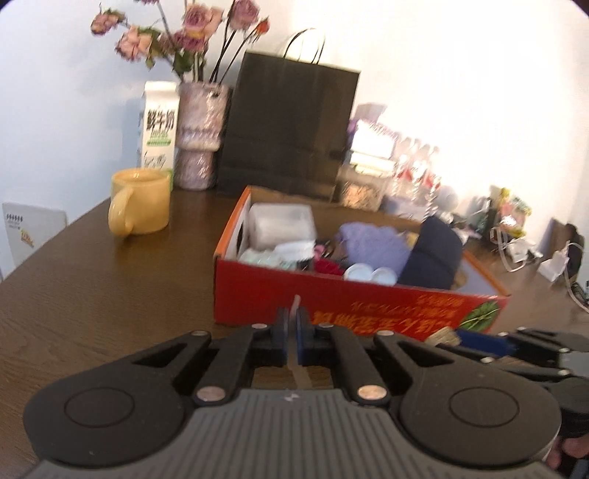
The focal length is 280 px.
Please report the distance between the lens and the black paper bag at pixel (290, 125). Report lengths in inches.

Looks like 21.3 inches.

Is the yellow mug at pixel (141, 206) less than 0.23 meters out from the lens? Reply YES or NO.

NO

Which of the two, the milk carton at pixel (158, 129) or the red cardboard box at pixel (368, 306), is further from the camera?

The more distant is the milk carton.

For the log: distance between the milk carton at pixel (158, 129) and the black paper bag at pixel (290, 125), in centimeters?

Roughly 27.4 centimeters in a straight line.

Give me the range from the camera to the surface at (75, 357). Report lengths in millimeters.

The camera is 158 millimeters from the surface at (75, 357).

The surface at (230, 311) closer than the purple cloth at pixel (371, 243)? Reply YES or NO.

YES

